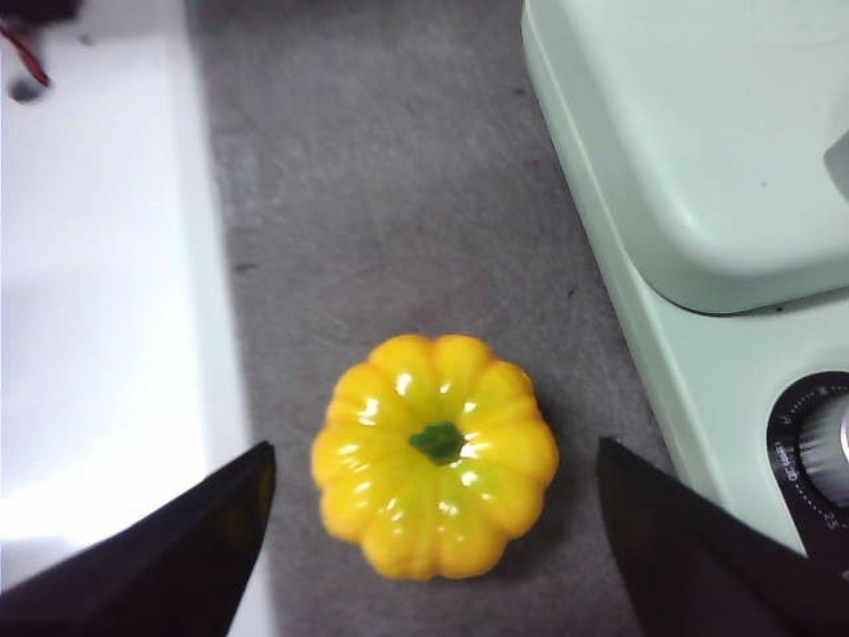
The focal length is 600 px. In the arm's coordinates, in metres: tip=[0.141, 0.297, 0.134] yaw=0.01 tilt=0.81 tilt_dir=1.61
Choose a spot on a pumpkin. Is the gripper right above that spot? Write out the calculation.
Pumpkin: pixel (434, 454)
Spot straight below the gripper: (442, 501)
Error right in the picture ≈ -0.003 m
Error up in the picture ≈ 0.013 m
Picture right, in the arm's axes = (cos(yaw), sin(yaw)) = (cos(0.01), sin(0.01)) = (1.000, 0.010)
Picture up, in the arm's axes = (-sin(yaw), cos(yaw)) = (-0.010, 1.000)
Move = error right × picture right + error up × picture up = -0.003 × (1.000, 0.010) + 0.013 × (-0.010, 1.000) = (-0.003, 0.013) m
Target = tip + move = (0.141, 0.297) + (-0.003, 0.013) = (0.138, 0.310) m
Length of the move = √((-0.003)² + 0.013²) = 0.013 m
Lined up (within 0.02 m)? 0.013 < 0.02, so yes
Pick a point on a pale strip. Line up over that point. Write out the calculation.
Pale strip: pixel (108, 333)
Spot straight below the gripper: (442, 501)
Error right in the picture ≈ -0.141 m
Error up in the picture ≈ 0.074 m
Picture right, in the arm's axes = (cos(yaw), sin(yaw)) = (cos(0.01), sin(0.01)) = (1.000, 0.010)
Picture up, in the arm's axes = (-sin(yaw), cos(yaw)) = (-0.010, 1.000)
Move = error right × picture right + error up × picture up = -0.141 × (1.000, 0.010) + 0.074 × (-0.010, 1.000) = (-0.142, 0.073) m
Target = tip + move = (0.141, 0.297) + (-0.142, 0.073) = (-0.001, 0.370) m
Length of the move = √((-0.142)² + 0.073²) = 0.160 m
Lined up before moving (within 0.02 m)? 0.160 ≥ 0.02, so no
